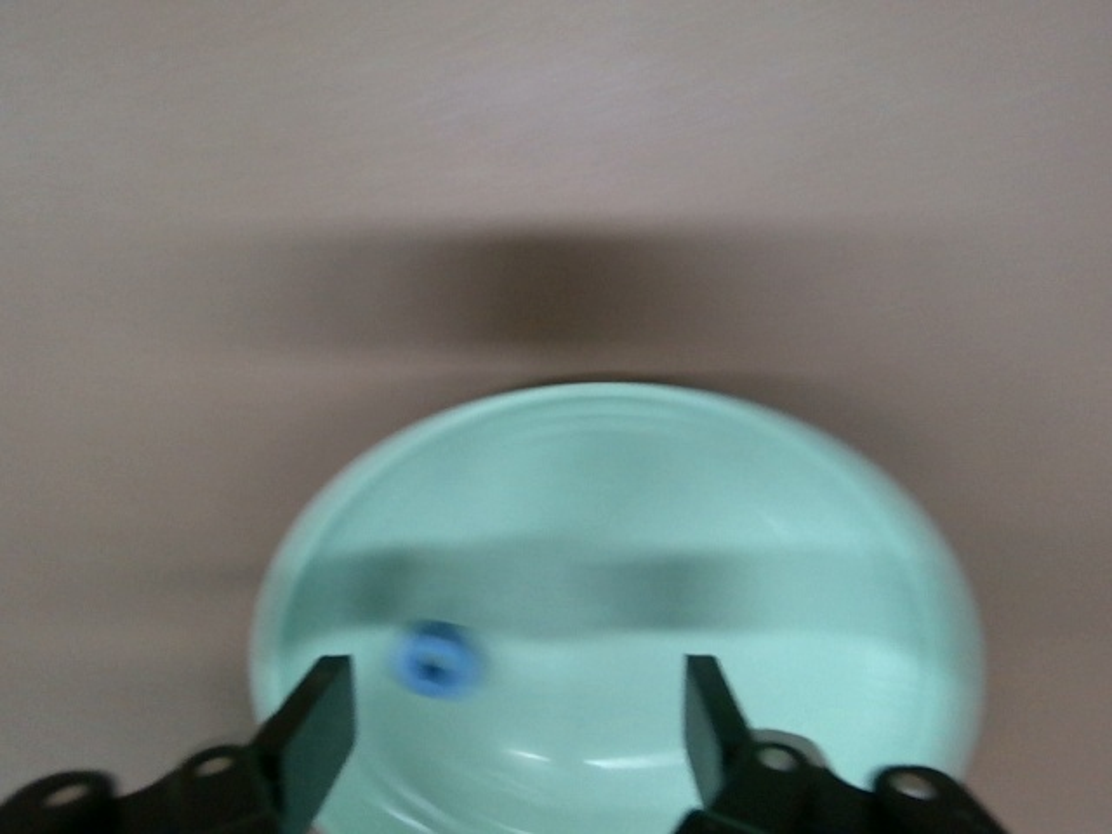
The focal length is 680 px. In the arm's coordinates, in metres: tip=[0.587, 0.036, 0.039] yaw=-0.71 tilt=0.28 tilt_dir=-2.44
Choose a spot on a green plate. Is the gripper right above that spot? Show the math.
Green plate: at (534, 548)
Spot straight below the gripper: (533, 574)
Error right in the picture ≈ 0.001 m
Error up in the picture ≈ 0.009 m
Picture right, in the arm's axes = (cos(yaw), sin(yaw)) = (cos(-0.71), sin(-0.71)) = (0.758, -0.652)
Picture up, in the arm's axes = (-sin(yaw), cos(yaw)) = (0.652, 0.758)
Move = error right × picture right + error up × picture up = 0.001 × (0.758, -0.652) + 0.009 × (0.652, 0.758) = (0.007, 0.006) m
New position = tip + move = (0.587, 0.036) + (0.007, 0.006) = (0.594, 0.042) m
Length of the move = √(0.007² + 0.006²) = 0.009 m
Lined up (within 0.02 m)? 0.009 < 0.02, so yes
